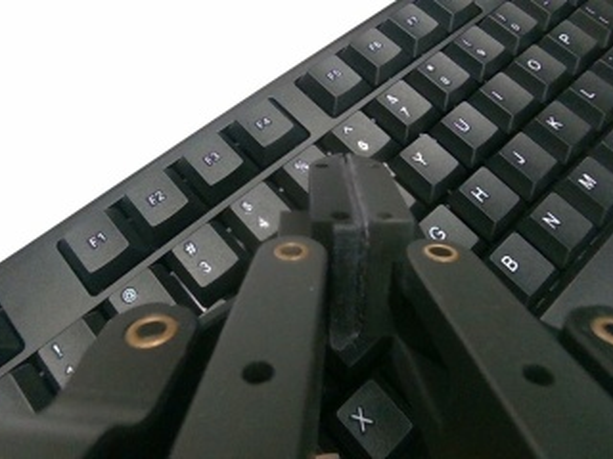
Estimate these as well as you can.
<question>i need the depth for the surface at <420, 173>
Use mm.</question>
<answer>Estimated at 118 millimetres.</answer>
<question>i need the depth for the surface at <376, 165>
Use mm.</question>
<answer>Estimated at 100 millimetres.</answer>
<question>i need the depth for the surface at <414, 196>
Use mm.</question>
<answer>Estimated at 120 millimetres.</answer>
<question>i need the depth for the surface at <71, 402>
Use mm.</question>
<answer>Estimated at 52 millimetres.</answer>
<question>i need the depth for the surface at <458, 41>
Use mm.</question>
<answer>Estimated at 139 millimetres.</answer>
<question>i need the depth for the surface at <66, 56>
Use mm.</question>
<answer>Estimated at 162 millimetres.</answer>
